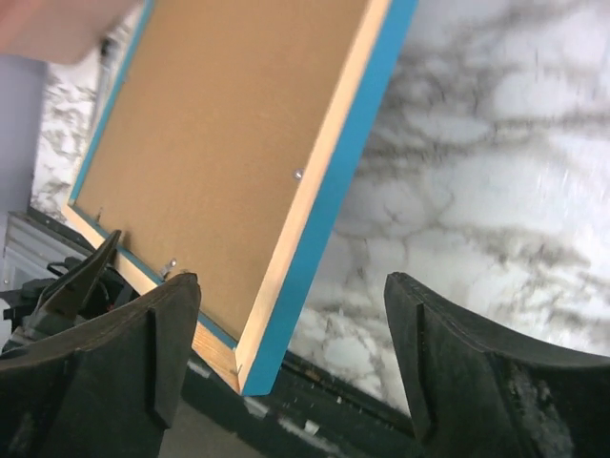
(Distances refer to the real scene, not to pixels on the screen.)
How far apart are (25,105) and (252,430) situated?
2.216 ft

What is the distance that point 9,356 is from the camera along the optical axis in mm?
71

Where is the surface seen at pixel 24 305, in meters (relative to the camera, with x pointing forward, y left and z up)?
(0.421, 0.322, -0.085)

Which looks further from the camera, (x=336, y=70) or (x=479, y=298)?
(x=479, y=298)

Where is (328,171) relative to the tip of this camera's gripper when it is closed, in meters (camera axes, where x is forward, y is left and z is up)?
(0.030, -0.016, 0.048)

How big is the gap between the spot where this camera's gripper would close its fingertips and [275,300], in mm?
35

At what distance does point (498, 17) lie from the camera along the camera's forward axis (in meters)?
0.334

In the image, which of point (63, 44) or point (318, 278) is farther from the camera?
point (63, 44)

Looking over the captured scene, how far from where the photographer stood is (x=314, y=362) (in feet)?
1.438

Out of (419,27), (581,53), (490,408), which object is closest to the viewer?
(490,408)

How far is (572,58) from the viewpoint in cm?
31.2

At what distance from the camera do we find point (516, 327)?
343 mm

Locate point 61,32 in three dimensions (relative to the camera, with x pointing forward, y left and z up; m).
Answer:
(0.511, 0.340, 0.273)

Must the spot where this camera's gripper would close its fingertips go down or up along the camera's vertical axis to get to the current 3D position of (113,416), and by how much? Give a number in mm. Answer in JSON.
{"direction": "down", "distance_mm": 21}

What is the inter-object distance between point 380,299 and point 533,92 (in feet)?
0.788

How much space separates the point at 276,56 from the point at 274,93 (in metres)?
0.028

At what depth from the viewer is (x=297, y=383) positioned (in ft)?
1.477

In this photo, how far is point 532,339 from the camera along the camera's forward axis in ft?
0.266

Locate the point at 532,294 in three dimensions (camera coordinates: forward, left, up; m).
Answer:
(0.336, -0.203, -0.057)

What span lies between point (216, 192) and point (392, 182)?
199 millimetres

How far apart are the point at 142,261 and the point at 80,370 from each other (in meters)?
0.252

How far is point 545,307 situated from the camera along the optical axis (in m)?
0.332

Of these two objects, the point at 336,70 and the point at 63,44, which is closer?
the point at 336,70

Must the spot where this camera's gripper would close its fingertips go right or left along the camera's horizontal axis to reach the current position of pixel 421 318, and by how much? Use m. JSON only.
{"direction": "right", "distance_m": 0.038}

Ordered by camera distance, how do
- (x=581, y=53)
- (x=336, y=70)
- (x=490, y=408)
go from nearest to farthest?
(x=490, y=408) < (x=336, y=70) < (x=581, y=53)

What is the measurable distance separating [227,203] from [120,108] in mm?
258

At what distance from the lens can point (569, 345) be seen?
32.5 centimetres
